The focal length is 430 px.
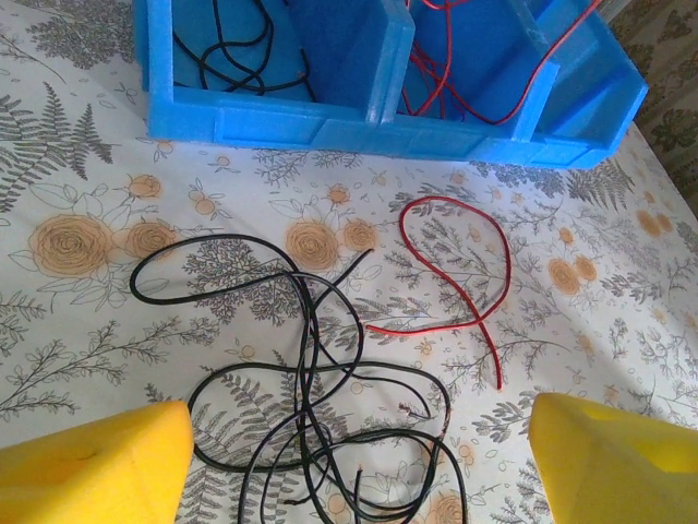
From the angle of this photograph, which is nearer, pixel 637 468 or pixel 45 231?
pixel 637 468

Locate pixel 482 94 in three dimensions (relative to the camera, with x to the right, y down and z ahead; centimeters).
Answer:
(12.5, -16.2, 40.7)

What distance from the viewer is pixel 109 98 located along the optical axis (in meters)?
0.290

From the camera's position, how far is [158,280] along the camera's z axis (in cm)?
25.1

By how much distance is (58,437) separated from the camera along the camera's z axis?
0.075 meters

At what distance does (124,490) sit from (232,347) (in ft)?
0.609

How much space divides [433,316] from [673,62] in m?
0.668

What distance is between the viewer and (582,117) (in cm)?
47.4

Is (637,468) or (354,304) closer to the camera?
(637,468)

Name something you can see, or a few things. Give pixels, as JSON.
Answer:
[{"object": "black cables", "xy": [311, 393]}]

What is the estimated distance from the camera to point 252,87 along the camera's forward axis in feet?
1.117

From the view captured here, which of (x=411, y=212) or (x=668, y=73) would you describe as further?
(x=668, y=73)

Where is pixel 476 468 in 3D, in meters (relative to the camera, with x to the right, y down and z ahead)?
(0.083, 0.138, 0.283)

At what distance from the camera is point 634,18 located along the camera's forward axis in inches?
27.99

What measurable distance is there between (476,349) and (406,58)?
0.219m

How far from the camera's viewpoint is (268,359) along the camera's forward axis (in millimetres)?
258

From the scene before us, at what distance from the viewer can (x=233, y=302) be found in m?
0.264

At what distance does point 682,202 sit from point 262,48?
0.609m
